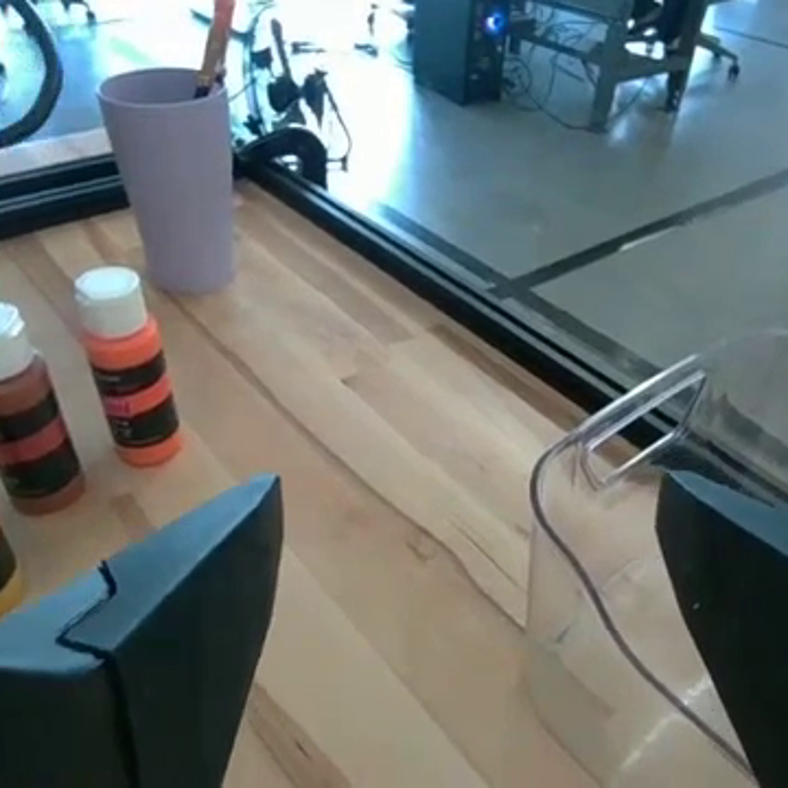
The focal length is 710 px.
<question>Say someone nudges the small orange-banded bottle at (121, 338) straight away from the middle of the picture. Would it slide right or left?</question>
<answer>Left</answer>
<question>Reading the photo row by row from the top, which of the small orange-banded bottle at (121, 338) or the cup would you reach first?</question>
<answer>The cup</answer>
